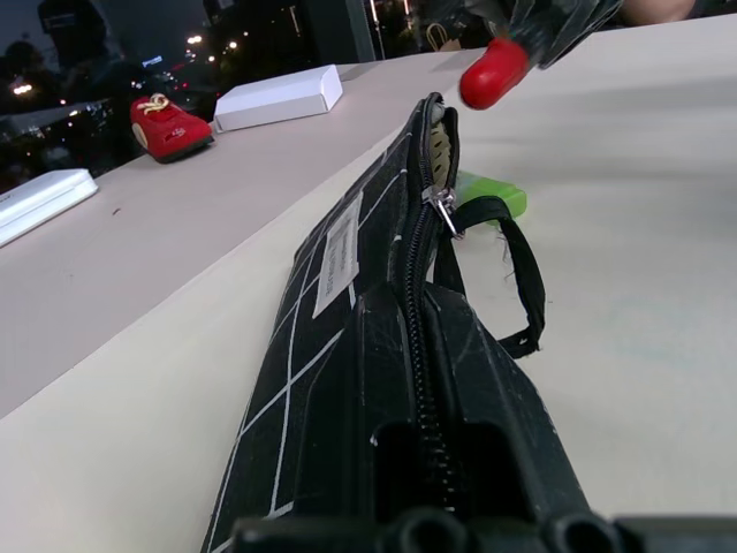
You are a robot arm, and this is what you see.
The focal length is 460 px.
Tell me by how much the spot at pixel (715, 328) is farther from the camera than the spot at pixel (389, 298). [cm] Return JSON. -> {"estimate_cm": 10.4}
If I'm looking through this camera, how far away is the spot at pixel (437, 362), in cm? Return JSON. -> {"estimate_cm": 6.8}
Which is closer to where the photo was taken from, the spot at pixel (473, 331) or the spot at pixel (336, 312)? Return JSON. -> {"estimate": "spot at pixel (473, 331)"}
Which one is more in the foreground, the spot at pixel (713, 318) or the spot at pixel (242, 251)? Return JSON. -> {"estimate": "spot at pixel (713, 318)"}
